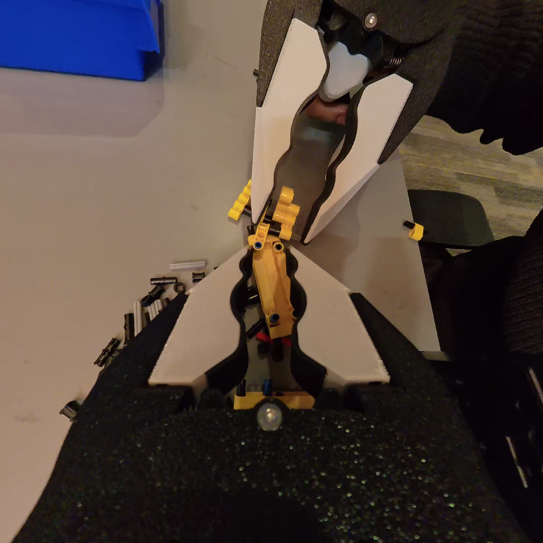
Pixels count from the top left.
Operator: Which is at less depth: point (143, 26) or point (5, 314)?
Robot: Point (5, 314).
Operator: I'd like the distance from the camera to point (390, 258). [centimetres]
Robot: 19.7 centimeters.
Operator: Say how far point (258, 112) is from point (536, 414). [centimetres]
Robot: 16.3 centimeters.
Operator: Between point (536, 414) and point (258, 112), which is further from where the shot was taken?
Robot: Point (258, 112).
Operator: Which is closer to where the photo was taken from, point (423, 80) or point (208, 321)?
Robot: Point (208, 321).
